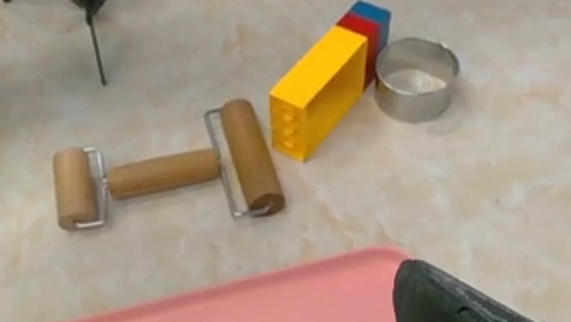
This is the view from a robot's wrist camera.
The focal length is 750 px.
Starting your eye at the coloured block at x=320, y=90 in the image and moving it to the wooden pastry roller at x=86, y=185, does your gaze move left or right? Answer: Left.
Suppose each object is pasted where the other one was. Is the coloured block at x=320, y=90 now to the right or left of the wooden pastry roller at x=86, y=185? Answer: Left.
